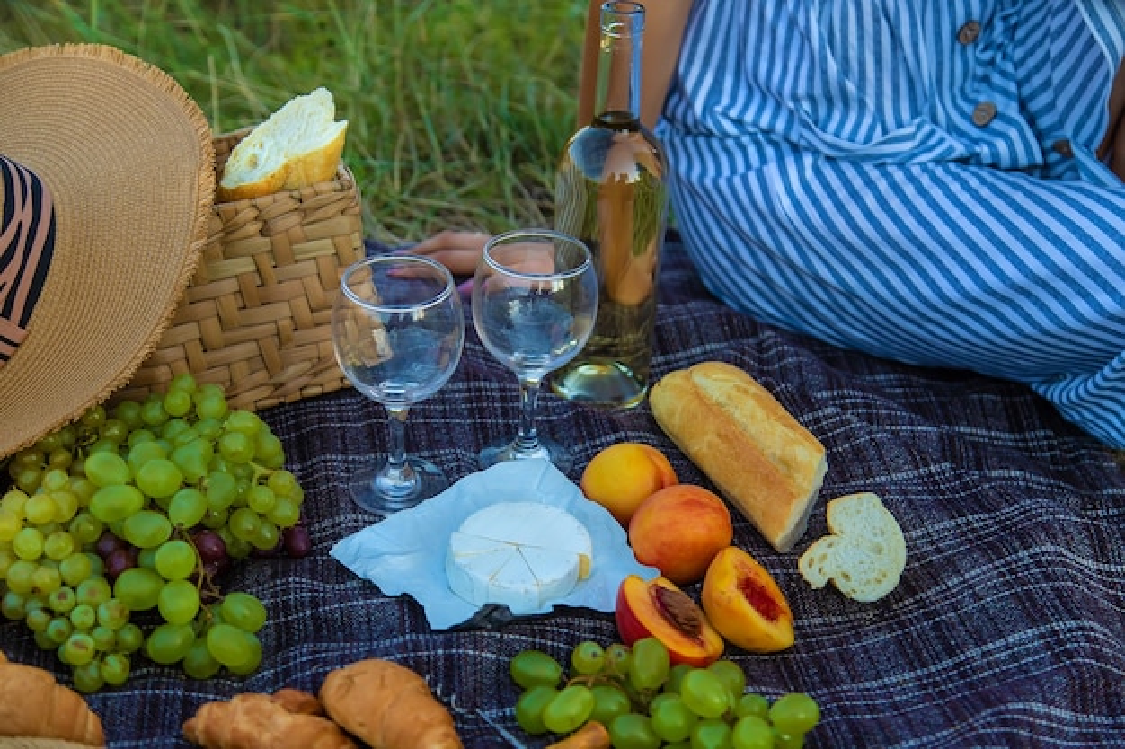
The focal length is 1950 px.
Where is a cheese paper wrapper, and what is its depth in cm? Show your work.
Pixel: (442, 514)
Opposite edges: (335, 554), (626, 536)
Size in pixels = sqrt((626 - 335)^2 + (554 - 536)^2) = 292 px
Real size ≈ 19.7 cm
Distance = focal length * real size / size in pixels = 1950 * 19.7 / 292 = 131.6 cm
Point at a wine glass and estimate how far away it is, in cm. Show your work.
Pixel: (398, 361)
Opposite edges: (396, 511), (399, 255)
Size in pixels = sqrt((399 - 396)^2 + (511 - 255)^2) = 256 px
Real size ≈ 17.2 cm
Distance = focal length * real size / size in pixels = 1950 * 17.2 / 256 = 131.0 cm
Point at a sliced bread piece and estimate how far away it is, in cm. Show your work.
Pixel: (286, 149)
Opposite edges: (218, 196), (335, 115)
Size in pixels = sqrt((335 - 218)^2 + (196 - 115)^2) = 142 px
Real size ≈ 10.3 cm
Distance = focal length * real size / size in pixels = 1950 * 10.3 / 142 = 141.4 cm
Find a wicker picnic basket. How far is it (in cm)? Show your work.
Pixel: (263, 297)
Opposite edges: (216, 379), (342, 164)
Size in pixels = sqrt((342 - 216)^2 + (379 - 164)^2) = 249 px
Real size ≈ 18.2 cm
Distance = focal length * real size / size in pixels = 1950 * 18.2 / 249 = 142.5 cm
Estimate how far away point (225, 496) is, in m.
1.244
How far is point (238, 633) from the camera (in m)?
1.205
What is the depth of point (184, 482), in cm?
124.5
